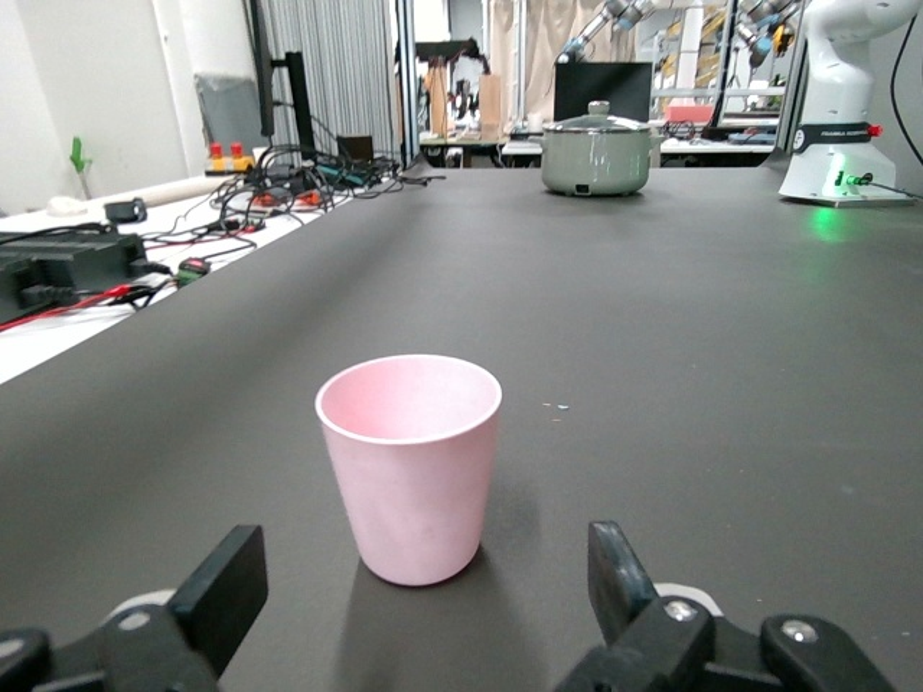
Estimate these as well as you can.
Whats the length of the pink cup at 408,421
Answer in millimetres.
around 101 millimetres

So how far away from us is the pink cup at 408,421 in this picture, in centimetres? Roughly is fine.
around 27 centimetres

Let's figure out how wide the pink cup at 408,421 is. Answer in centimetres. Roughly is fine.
around 6 centimetres

